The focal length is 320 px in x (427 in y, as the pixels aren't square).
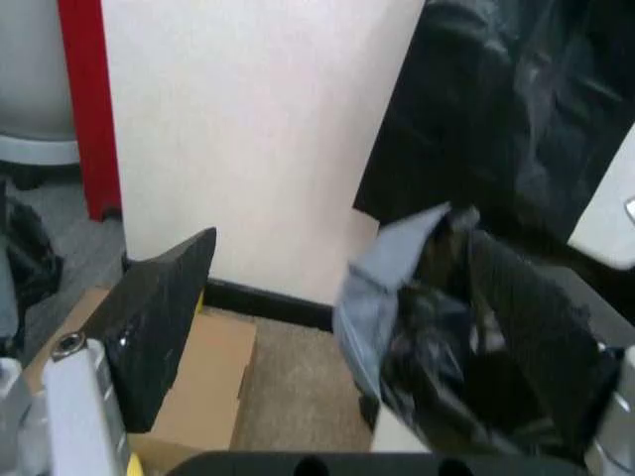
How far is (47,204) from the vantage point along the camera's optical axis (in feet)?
2.558

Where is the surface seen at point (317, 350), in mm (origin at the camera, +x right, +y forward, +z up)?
(2, 642, -163)

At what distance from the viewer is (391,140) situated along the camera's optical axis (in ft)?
1.494

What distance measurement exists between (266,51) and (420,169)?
263 mm

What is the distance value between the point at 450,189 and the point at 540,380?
425 mm

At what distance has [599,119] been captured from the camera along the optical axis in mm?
445

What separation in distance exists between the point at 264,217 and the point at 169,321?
503 millimetres

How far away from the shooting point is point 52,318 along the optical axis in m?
0.577

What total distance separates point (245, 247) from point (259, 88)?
0.223 m

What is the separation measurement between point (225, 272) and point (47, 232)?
430 mm

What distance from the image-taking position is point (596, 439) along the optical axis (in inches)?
2.85

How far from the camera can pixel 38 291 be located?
22.72 inches

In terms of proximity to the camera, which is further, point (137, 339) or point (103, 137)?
point (103, 137)

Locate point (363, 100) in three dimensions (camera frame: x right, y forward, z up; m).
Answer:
(0.073, 0.501, 0.164)

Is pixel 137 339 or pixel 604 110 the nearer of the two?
pixel 137 339

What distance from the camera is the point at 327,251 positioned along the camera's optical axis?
60.8 centimetres

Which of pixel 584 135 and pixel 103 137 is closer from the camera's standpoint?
pixel 584 135

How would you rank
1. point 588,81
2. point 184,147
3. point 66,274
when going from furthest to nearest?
1. point 66,274
2. point 184,147
3. point 588,81

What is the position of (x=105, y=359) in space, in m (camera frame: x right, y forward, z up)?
(-0.045, 0.068, -0.019)

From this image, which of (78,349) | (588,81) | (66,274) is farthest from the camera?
(66,274)

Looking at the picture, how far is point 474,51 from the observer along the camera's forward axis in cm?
40.4

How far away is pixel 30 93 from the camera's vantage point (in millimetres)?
704

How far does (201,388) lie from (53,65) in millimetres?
645
